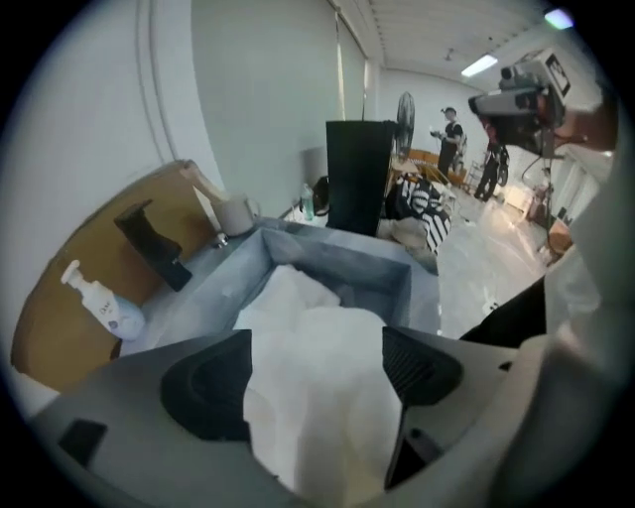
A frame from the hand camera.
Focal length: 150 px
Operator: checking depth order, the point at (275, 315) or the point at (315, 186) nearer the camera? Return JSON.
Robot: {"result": "point at (275, 315)"}
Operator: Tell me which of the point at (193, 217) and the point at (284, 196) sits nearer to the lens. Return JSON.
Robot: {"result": "point at (193, 217)"}
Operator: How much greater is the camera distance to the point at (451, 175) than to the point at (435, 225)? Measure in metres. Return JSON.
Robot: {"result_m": 1.809}
